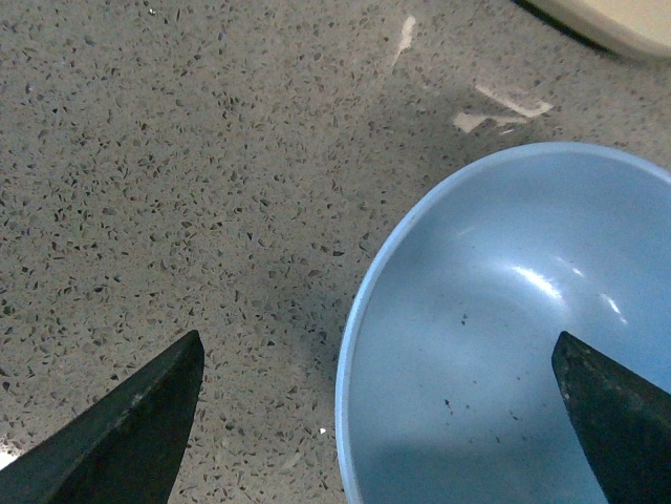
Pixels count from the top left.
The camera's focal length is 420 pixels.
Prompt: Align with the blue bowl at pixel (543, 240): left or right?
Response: right

